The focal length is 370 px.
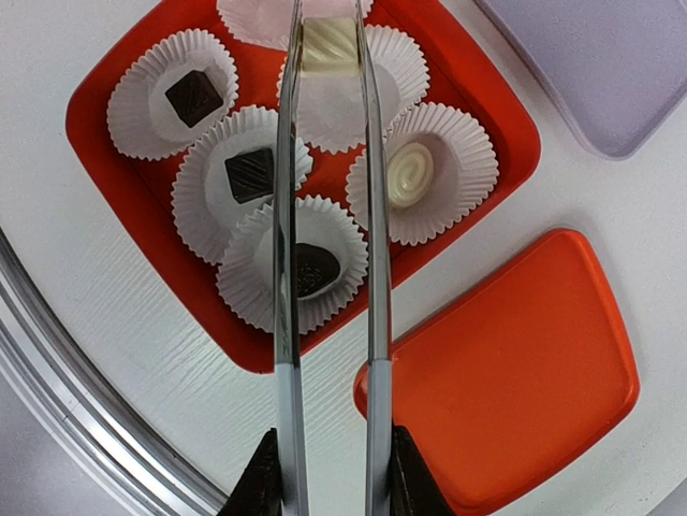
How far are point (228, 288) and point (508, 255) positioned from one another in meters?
0.170

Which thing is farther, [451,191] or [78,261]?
[78,261]

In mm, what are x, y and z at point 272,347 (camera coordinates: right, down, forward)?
(-34, 47, 190)

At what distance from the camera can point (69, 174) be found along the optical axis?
212 millimetres

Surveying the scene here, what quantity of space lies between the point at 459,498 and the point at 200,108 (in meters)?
0.340

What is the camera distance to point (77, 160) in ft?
0.689

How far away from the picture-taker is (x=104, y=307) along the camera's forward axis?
228 mm

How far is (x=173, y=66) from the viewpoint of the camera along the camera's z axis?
19.0 cm

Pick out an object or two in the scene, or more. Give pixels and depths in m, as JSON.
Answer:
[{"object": "orange lid", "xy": [515, 366], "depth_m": 0.227}, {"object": "orange box", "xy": [161, 258], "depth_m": 0.170}, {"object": "cream chocolate", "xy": [330, 45], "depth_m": 0.138}]

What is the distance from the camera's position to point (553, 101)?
19.4 centimetres

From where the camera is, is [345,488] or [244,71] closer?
[244,71]

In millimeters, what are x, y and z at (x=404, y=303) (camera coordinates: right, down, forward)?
(42, 28, 222)

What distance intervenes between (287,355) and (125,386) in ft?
0.769

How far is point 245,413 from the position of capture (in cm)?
23.8

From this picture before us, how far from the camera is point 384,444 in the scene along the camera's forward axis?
0.242 ft

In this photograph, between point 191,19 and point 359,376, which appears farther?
point 359,376

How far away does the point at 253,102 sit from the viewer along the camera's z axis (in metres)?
0.197

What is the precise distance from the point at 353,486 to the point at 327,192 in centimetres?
21.8
